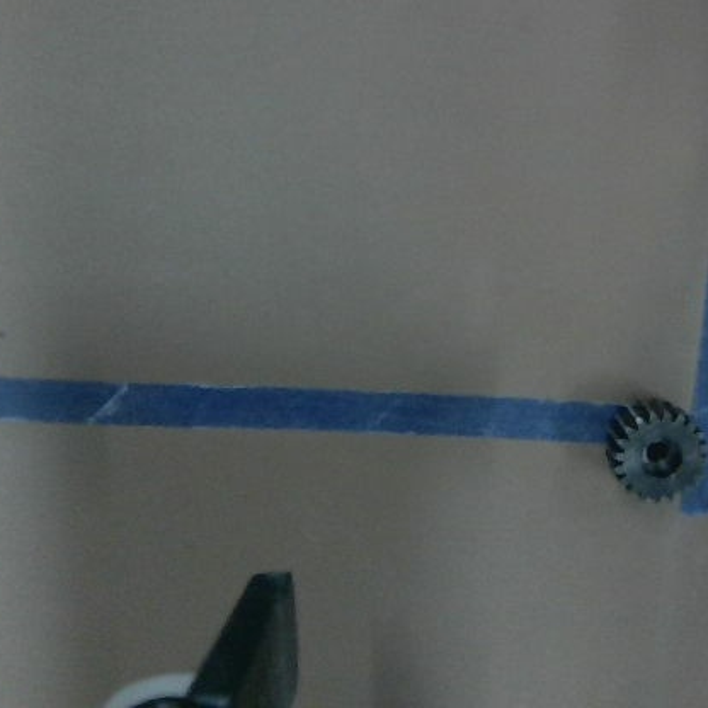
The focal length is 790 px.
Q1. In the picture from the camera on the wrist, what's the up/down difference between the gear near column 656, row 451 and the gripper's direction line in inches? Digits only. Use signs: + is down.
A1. -0.8

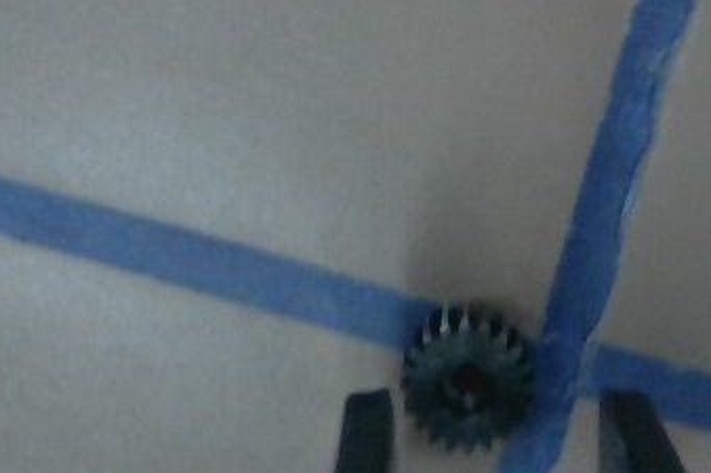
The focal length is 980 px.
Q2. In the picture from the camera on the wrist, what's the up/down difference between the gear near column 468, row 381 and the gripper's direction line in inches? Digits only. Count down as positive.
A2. -0.4

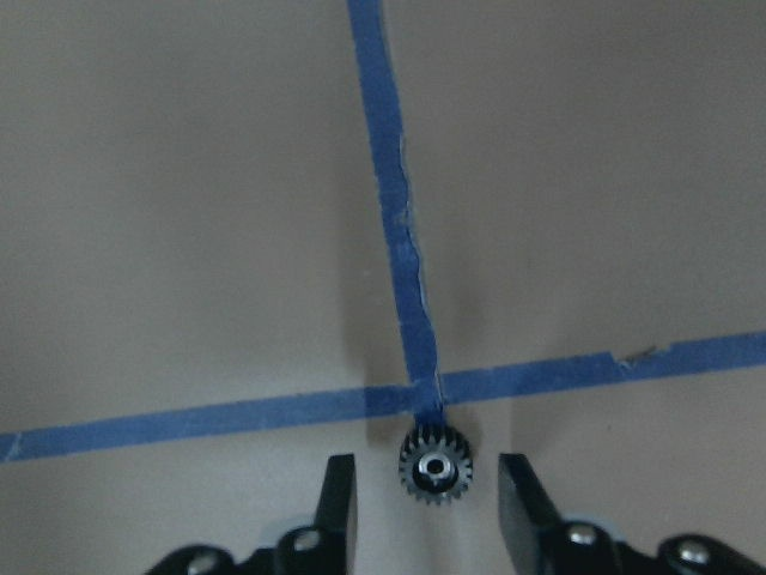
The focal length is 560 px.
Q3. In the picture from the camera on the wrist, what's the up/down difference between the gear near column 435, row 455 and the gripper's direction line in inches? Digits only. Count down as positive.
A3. -0.3

